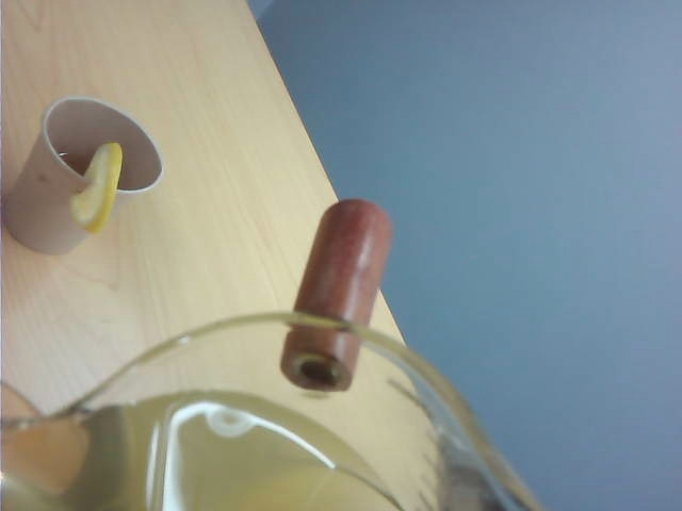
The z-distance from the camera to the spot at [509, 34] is 1.60 metres.
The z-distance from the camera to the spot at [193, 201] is 0.48 metres.
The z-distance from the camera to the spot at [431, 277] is 1.79 metres.
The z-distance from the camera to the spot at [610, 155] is 1.45 metres.
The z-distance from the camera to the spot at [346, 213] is 0.11 metres.
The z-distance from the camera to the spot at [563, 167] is 1.52 metres.
